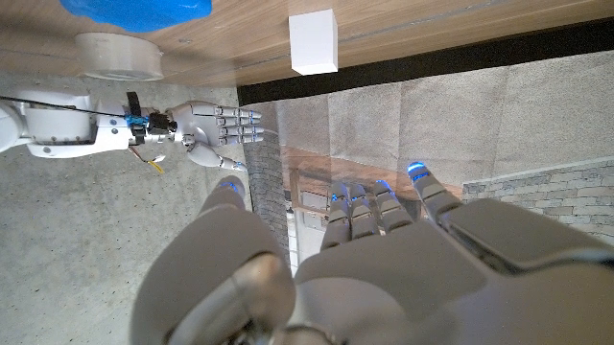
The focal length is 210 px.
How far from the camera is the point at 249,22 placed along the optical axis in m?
0.328

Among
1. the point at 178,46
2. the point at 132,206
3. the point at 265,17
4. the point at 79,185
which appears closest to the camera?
the point at 265,17

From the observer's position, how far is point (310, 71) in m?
0.359

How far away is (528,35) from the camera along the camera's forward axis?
1.484ft

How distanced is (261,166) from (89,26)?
0.674m

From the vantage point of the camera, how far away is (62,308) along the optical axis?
25.13 inches

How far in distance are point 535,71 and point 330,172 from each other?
53.7 cm

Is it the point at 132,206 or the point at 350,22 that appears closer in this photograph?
the point at 350,22

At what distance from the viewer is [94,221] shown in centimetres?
67.7

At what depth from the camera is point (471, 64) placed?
19.93 inches

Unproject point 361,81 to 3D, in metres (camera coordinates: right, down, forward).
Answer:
(0.165, -0.290, 0.661)

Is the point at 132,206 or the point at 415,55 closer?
the point at 415,55

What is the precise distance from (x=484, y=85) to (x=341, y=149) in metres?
0.389

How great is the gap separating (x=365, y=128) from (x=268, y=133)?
1.363ft

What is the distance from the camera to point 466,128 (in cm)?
52.2

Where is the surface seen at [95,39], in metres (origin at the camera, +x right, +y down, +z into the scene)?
(-0.335, -0.208, 0.335)

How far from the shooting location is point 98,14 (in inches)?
8.93

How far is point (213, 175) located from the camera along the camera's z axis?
1011 millimetres

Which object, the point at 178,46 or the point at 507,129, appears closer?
the point at 178,46

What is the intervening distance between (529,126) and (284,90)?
0.717 m

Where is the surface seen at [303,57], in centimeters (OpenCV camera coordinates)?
(-0.7, -17.7, 32.4)

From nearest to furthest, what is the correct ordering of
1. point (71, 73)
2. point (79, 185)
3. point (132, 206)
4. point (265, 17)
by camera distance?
point (265, 17)
point (71, 73)
point (79, 185)
point (132, 206)

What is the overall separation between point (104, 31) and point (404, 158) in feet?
2.231
